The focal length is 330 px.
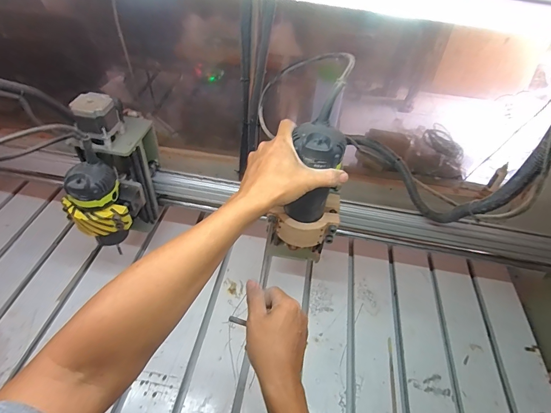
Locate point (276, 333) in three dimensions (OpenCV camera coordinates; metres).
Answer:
(0.002, 0.145, 0.380)

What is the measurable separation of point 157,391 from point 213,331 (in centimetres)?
14.5

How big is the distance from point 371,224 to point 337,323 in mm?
231

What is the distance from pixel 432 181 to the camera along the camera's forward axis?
1.02 metres

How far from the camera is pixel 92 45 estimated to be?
1320mm

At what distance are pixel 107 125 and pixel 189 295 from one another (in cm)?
36.9

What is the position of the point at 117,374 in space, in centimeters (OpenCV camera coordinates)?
(-13.6, 14.5, 28.7)

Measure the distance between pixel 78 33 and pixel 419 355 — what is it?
5.096 ft

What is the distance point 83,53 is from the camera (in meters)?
1.33

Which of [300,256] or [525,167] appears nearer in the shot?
[525,167]

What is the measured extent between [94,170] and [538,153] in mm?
617

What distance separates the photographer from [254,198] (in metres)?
0.38

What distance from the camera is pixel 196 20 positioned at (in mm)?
1017

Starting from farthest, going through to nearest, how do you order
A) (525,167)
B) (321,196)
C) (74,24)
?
(74,24) → (321,196) → (525,167)

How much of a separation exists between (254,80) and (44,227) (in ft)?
2.11

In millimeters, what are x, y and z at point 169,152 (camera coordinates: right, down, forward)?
(-327, -166, 1029)

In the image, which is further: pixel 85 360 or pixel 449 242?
pixel 449 242

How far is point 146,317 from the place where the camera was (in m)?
0.30

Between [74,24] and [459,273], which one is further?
[74,24]

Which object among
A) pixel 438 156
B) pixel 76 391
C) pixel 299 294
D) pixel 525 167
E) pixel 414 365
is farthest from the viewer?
pixel 438 156

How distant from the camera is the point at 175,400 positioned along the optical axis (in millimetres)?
605

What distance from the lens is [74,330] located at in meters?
0.28

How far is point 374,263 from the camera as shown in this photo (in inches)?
33.39
